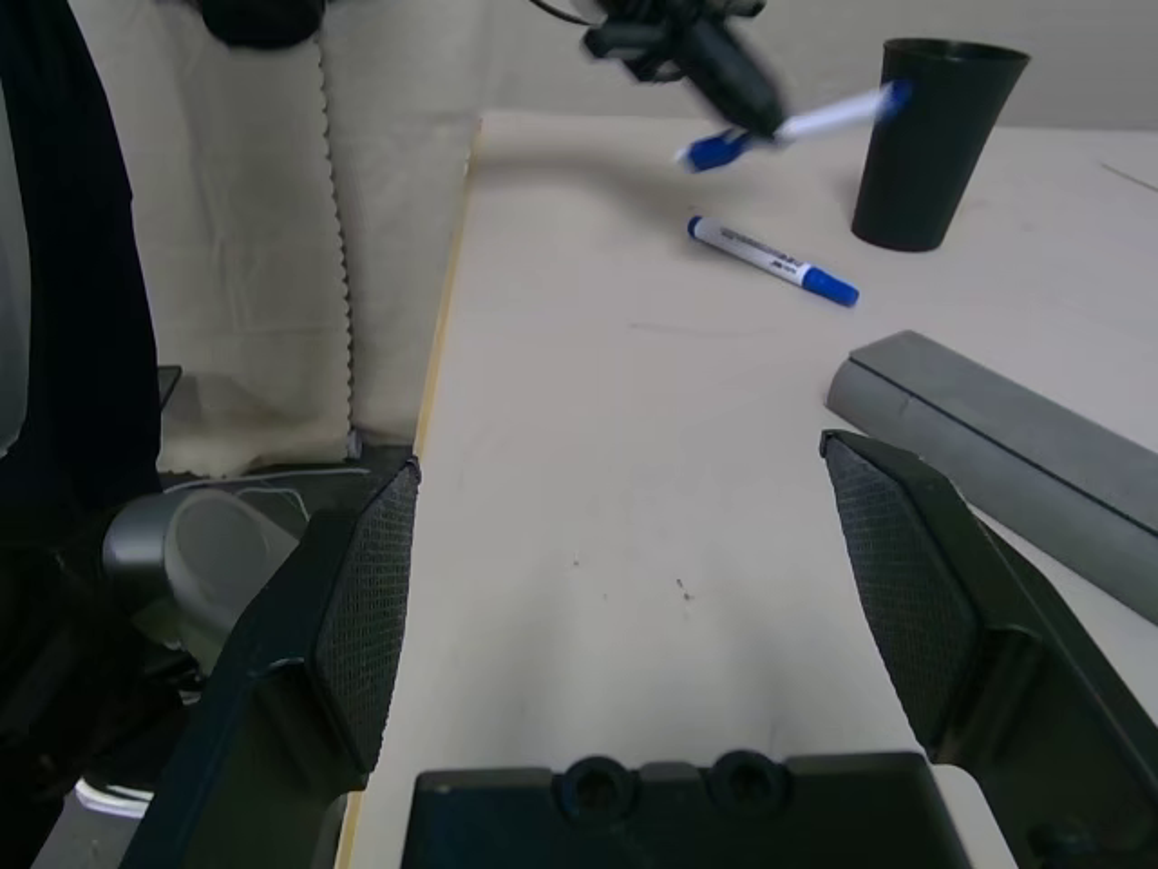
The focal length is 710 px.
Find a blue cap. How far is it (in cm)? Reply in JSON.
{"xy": [818, 281], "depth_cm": 41.0}
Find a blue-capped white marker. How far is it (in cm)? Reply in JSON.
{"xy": [706, 230], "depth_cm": 45.9}
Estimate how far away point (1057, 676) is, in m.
0.072
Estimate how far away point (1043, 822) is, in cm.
7.3
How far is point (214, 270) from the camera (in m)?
1.183
